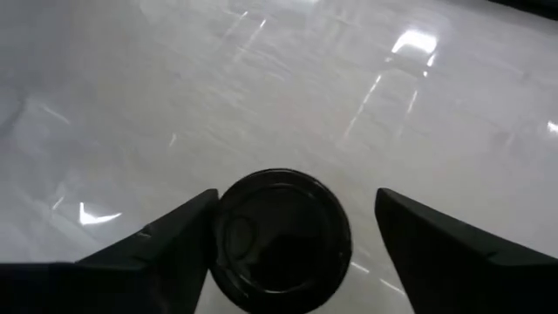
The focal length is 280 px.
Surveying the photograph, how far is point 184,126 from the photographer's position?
23.0 centimetres

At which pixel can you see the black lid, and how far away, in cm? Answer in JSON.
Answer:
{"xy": [218, 235], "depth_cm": 8.8}

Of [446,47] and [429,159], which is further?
[446,47]

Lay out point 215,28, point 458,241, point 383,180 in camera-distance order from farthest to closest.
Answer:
point 215,28, point 383,180, point 458,241

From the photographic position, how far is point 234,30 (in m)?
0.270

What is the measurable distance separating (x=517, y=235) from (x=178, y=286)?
8.81 inches

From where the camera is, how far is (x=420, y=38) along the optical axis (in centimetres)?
26.5

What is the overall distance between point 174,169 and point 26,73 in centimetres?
18.0

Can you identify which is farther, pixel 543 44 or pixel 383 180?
pixel 543 44

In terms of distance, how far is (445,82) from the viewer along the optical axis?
245 mm

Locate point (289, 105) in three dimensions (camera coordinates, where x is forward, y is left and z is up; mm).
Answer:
(237, -9, 42)

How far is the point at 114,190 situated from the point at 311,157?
0.489 ft

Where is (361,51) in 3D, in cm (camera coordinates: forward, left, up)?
(26.1, -7.6, 9.7)

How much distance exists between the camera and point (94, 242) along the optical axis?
195mm

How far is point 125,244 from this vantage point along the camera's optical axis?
6.5cm

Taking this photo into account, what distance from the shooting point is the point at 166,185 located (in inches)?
8.27

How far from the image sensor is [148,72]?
9.93 inches

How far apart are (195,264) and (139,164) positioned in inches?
6.32
